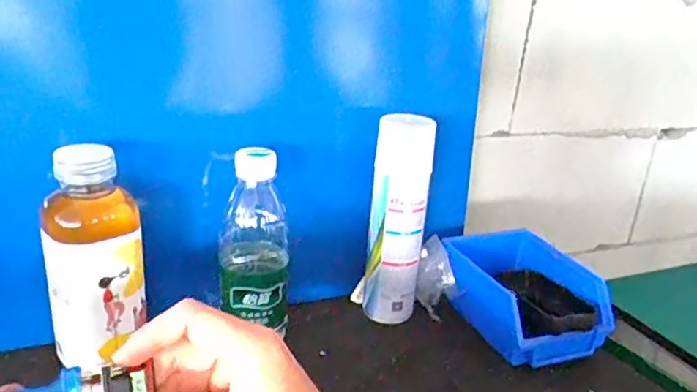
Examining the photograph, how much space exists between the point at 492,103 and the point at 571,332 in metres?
0.352

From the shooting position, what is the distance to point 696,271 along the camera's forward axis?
93.2 cm

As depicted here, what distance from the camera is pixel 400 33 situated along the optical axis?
672 millimetres

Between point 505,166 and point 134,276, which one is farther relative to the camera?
point 505,166

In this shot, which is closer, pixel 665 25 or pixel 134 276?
pixel 134 276

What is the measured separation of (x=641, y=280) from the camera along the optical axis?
36.71 inches

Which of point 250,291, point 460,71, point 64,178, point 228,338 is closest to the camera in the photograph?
point 228,338

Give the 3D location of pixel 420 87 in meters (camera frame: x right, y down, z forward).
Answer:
(0.085, -0.128, 0.662)

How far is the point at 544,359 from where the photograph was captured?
1.564ft

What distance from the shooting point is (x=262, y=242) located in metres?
0.476

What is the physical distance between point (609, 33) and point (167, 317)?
0.857 meters

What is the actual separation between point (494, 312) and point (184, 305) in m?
0.309

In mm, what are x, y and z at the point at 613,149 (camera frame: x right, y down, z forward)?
(401, -70, 854)

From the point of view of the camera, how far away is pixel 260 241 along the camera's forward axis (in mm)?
473

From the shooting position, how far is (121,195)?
0.421 meters

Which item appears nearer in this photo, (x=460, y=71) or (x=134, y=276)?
(x=134, y=276)

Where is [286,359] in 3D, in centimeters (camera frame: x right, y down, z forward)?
(-3.2, 8.4, 29.0)

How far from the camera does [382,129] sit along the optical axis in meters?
0.505

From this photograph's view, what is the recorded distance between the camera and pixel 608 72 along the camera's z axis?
100.4 cm

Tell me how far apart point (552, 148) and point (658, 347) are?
32.3cm

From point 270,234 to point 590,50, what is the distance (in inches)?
28.64

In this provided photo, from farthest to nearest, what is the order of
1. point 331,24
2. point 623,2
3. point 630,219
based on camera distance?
point 630,219, point 623,2, point 331,24

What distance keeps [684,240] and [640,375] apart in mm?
642
